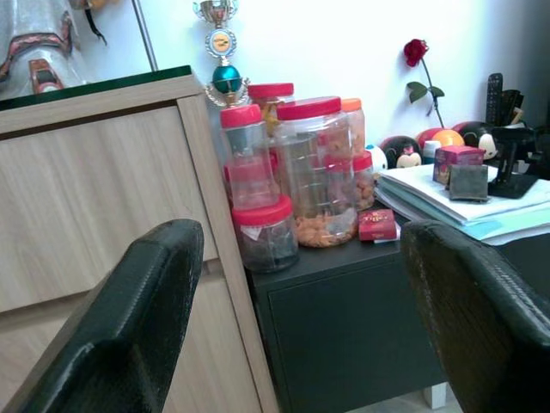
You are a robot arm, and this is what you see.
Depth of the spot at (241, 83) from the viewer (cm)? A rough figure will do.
80 cm
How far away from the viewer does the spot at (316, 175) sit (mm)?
617 mm
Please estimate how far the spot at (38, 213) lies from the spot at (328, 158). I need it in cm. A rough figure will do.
44 cm
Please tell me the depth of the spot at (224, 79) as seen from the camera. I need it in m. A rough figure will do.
0.78 m
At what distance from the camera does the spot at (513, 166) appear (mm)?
578 mm
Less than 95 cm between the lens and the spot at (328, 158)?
Yes
